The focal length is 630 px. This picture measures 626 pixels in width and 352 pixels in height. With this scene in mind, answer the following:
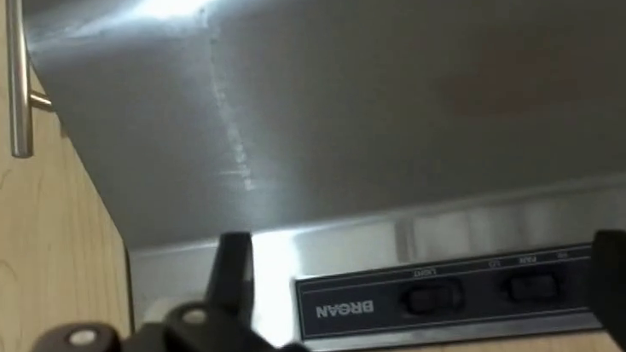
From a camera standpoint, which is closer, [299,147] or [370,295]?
[299,147]

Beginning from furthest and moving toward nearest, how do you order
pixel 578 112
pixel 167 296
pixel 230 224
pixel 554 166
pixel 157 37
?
1. pixel 167 296
2. pixel 230 224
3. pixel 554 166
4. pixel 578 112
5. pixel 157 37

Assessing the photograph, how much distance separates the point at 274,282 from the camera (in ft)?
1.055

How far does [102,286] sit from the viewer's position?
0.354m

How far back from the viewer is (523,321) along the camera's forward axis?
28.1 centimetres

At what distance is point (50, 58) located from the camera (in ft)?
0.707

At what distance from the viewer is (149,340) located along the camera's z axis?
0.114 m

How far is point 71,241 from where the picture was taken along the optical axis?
367 millimetres

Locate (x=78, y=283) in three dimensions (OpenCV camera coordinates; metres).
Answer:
(-0.136, 0.062, 0.360)

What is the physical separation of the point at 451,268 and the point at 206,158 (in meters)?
0.126

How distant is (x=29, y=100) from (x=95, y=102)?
0.153 meters

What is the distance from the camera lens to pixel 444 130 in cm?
25.2

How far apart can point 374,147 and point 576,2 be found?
9.5 centimetres

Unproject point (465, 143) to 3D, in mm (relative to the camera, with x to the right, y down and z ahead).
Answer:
(63, -13, 259)

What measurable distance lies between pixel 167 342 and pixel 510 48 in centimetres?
15.8

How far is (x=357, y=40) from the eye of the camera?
0.687 feet

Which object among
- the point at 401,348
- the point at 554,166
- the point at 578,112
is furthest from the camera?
the point at 401,348

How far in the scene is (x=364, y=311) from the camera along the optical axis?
1.003 ft

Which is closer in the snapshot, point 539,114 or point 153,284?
point 539,114

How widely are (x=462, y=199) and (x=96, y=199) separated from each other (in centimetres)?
20.9

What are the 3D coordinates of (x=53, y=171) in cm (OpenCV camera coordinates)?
(-15.8, -0.2, 37.9)

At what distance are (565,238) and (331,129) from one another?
121mm

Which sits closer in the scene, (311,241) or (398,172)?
(398,172)
